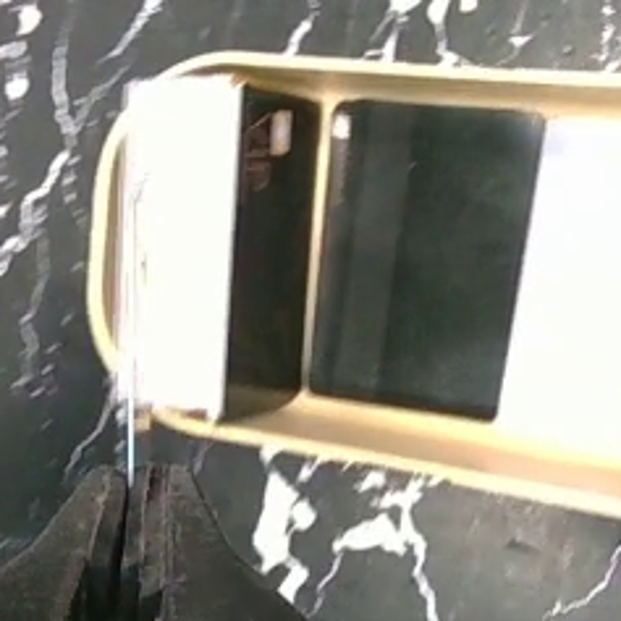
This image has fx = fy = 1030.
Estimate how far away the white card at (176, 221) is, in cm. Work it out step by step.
Physical size ~ 8.3 cm
Edges: (166, 407), (184, 80)
Size in pixels = sqrt((184 - 166)**2 + (407 - 80)**2) = 327 px
Depth = focal length * physical size / size in pixels = 1030 * 8.3 / 327 = 26.1 cm
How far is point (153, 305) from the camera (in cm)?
26.8
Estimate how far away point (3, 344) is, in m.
0.359
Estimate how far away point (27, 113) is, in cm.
34.3
